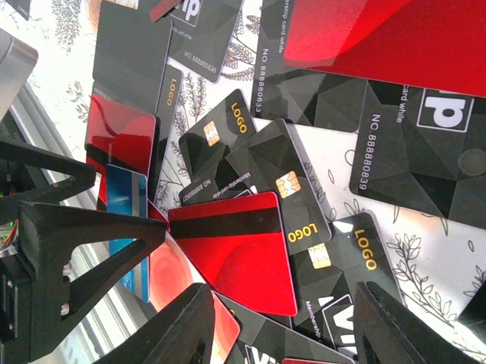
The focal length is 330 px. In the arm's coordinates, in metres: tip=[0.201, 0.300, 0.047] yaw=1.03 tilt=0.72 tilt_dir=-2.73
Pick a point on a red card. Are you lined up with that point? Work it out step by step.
Red card: pixel (461, 45)
Where the gripper would land if lowered vertically: (347, 267)
Gap right in the picture ≈ 0.038 m
Gap up in the picture ≈ 0.074 m
Picture right, in the arm's axes = (cos(yaw), sin(yaw)) = (cos(1.03), sin(1.03)) = (0.515, 0.857)
Picture up, in the arm's axes = (-sin(yaw), cos(yaw)) = (-0.857, 0.515)
Move = gap right · picture right + gap up · picture up = 0.038 · (0.515, 0.857) + 0.074 · (-0.857, 0.515) = (-0.044, 0.071) m
Goal = tip + move = (0.201, 0.300) + (-0.044, 0.071) = (0.157, 0.371) m
Length of the move = √((-0.044)² + 0.071²) = 0.084 m
Lined up (within 0.02 m)? 0.084 ≥ 0.02, so no
